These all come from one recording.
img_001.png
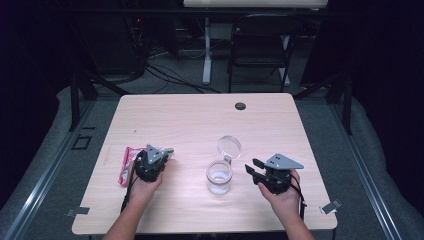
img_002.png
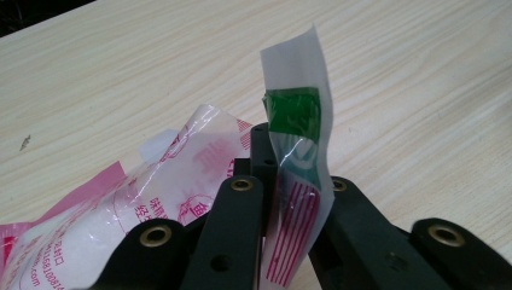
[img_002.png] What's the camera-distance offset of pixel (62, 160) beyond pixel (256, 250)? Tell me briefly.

6.0in.

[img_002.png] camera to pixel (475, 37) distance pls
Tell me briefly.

About 8.4in.

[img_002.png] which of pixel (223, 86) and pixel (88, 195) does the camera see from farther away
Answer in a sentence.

It's pixel (223, 86).

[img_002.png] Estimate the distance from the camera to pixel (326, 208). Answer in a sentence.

Its depth is about 2.6in.

